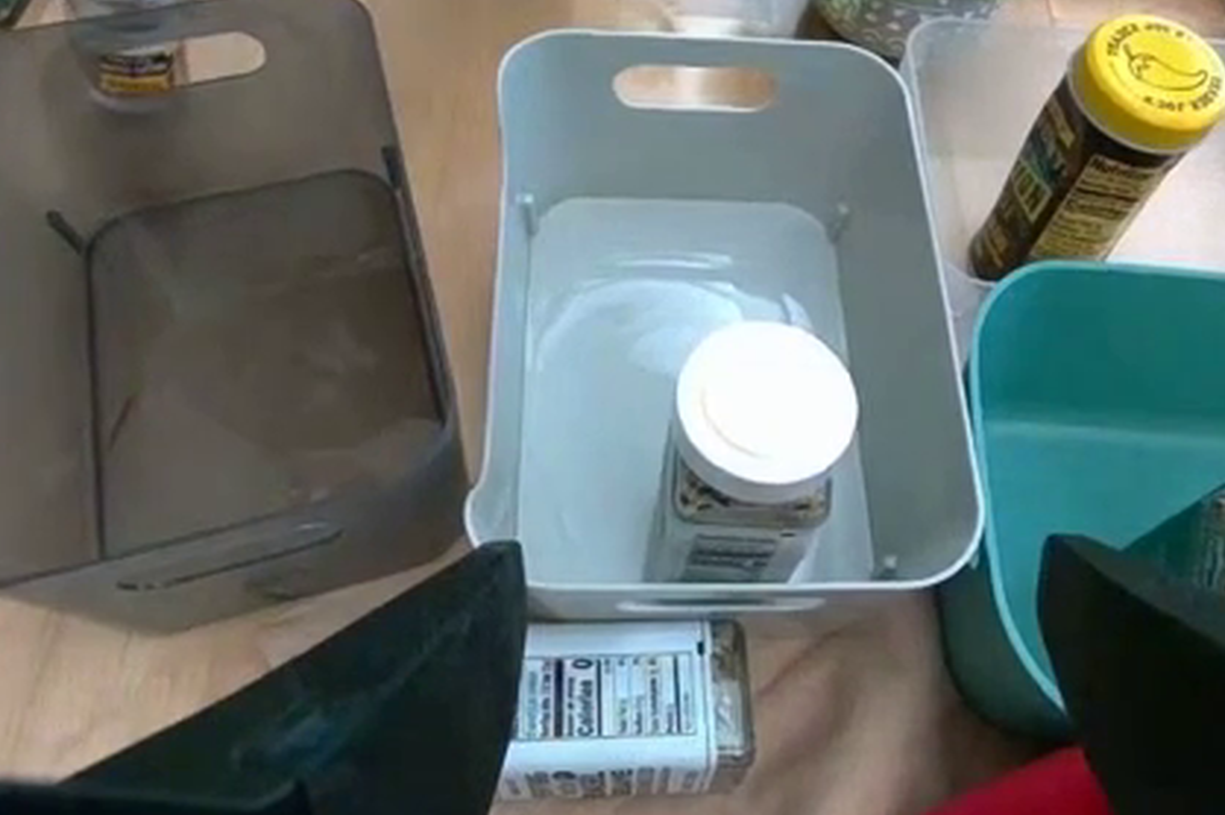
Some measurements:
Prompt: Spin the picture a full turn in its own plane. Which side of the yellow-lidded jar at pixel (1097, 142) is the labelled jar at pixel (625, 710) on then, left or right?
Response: left

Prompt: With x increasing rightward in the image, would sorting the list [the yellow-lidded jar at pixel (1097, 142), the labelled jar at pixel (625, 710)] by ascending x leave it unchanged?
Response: no

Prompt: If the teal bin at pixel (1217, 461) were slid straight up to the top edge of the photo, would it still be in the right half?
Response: yes

